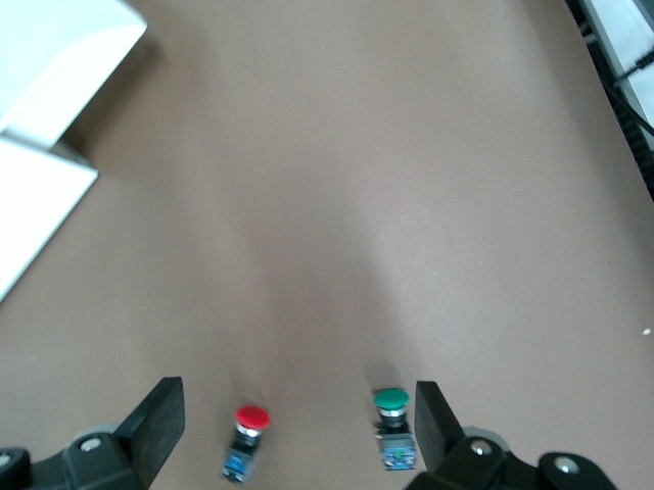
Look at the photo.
| pixel (486, 239) z-depth | 44.4 cm |
| pixel (57, 148) ↔ the green button located at (390, 400) distance | 48.8 cm |
| range to pixel (287, 455) | 46.3 cm |
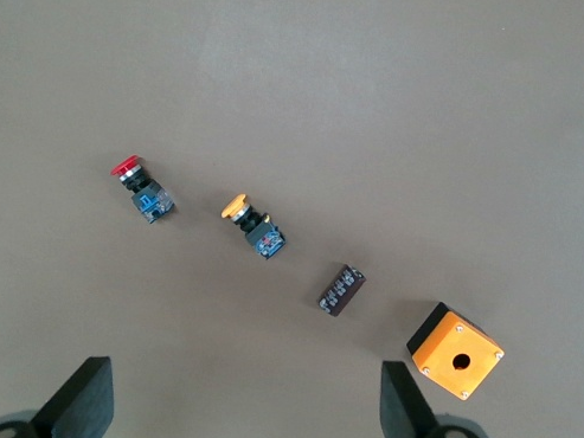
| the orange box located at (455, 352) z-depth | 54.8 cm |
| the red-capped button located at (143, 189) ↔ the dark block located at (340, 289) distance | 26.6 cm |
| range to pixel (365, 136) | 55.6 cm |
